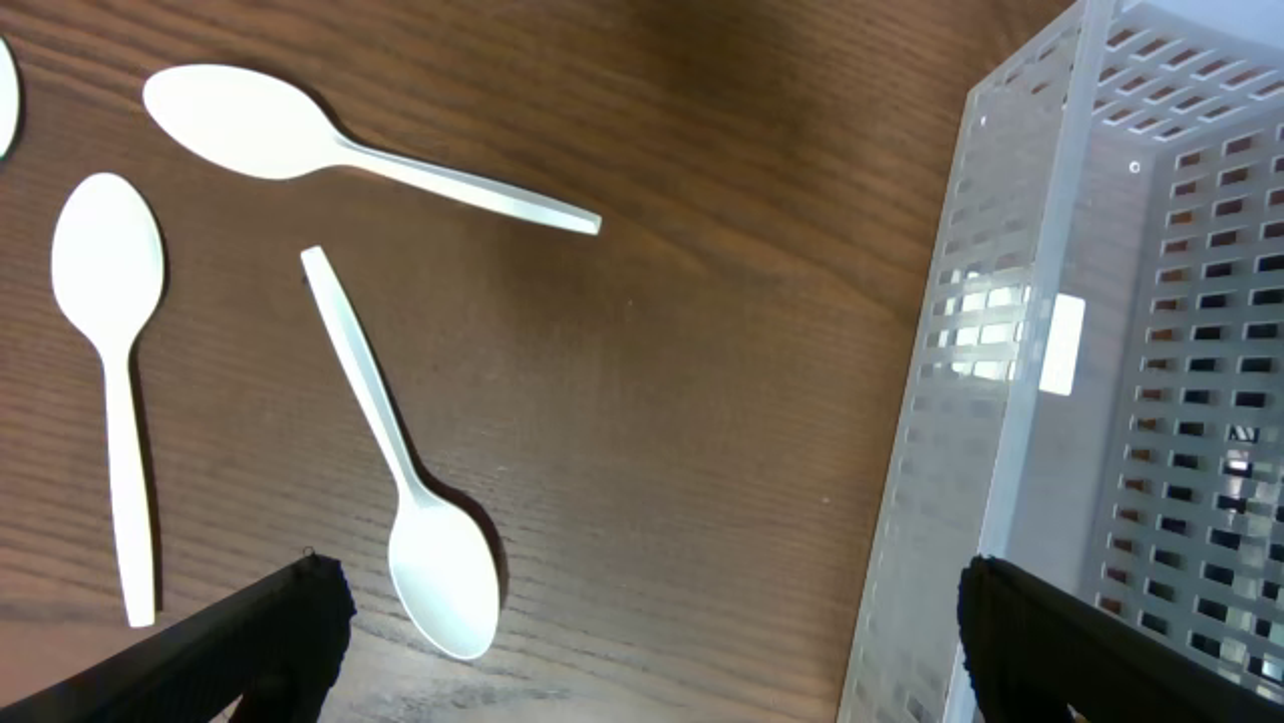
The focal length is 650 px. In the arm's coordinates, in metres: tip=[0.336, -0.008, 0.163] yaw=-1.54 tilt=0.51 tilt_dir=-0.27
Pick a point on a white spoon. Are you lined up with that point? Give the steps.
White spoon: pixel (109, 254)
Spot straight below the gripper: (572, 458)
Gap right in the image: about -0.177 m
Gap up in the image: about 0.077 m
Image right, in the arm's axes = (cos(yaw), sin(yaw)) = (cos(-1.54), sin(-1.54)) = (0.031, -1.000)
Image up, in the arm's axes = (-sin(yaw), cos(yaw)) = (1.000, 0.031)
Move = gap right * image right + gap up * image up = -0.177 * (0.031, -1.000) + 0.077 * (1.000, 0.031) = (0.072, 0.179) m
Goal = tip + move = (0.336, -0.008) + (0.072, 0.179) = (0.408, 0.171) m
Distance to move = sqrt(0.072^2 + 0.179^2) = 0.193 m
Lined up (within 0.02 m)? 0.193 >= 0.02, so no
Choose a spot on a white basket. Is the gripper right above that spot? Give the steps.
White basket: pixel (1104, 300)
Spot straight below the gripper: (572, 458)
Gap right in the image: about 0.245 m
Gap up in the image: about 0.073 m
Image right, in the arm's axes = (cos(yaw), sin(yaw)) = (cos(-1.54), sin(-1.54)) = (0.031, -1.000)
Image up, in the arm's axes = (-sin(yaw), cos(yaw)) = (1.000, 0.031)
Move = gap right * image right + gap up * image up = 0.245 * (0.031, -1.000) + 0.073 * (1.000, 0.031) = (0.081, -0.243) m
Goal = tip + move = (0.336, -0.008) + (0.081, -0.243) = (0.417, -0.251) m
Distance to move = sqrt(0.081^2 + (-0.243)^2) = 0.256 m
Lined up (within 0.02 m)? 0.256 >= 0.02, so no
